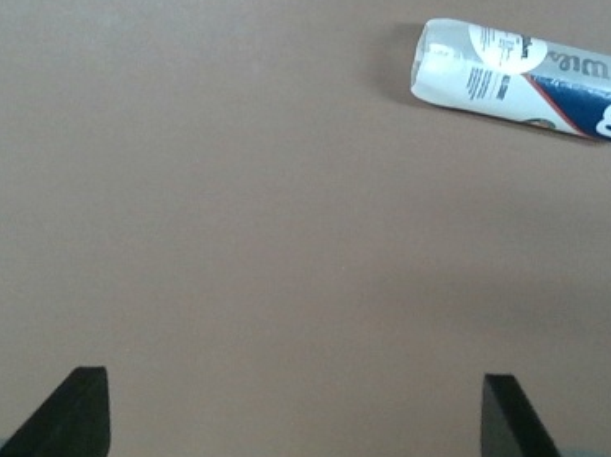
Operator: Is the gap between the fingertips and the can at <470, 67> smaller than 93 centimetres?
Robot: yep
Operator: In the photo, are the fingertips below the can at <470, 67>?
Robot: yep
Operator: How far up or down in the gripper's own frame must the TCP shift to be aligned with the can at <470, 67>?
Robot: up: 11.4 centimetres
